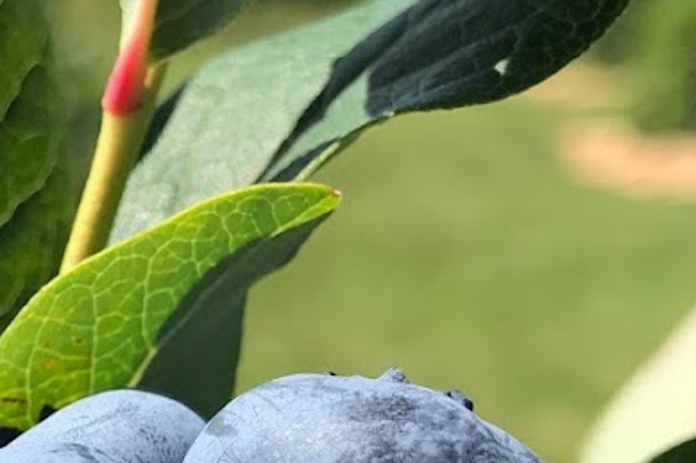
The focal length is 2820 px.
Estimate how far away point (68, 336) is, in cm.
11.9
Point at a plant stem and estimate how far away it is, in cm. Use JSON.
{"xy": [111, 159], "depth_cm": 14.2}
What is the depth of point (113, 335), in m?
0.120
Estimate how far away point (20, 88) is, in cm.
14.5
